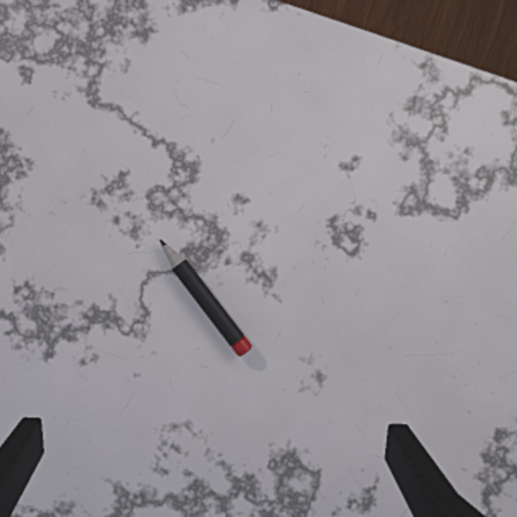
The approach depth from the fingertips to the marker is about 166 millimeters.
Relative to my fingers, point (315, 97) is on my right.
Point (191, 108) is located 233 millimeters from the end effector's fingertips.
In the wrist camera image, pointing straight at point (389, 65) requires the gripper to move up.
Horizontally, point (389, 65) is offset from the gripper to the right.
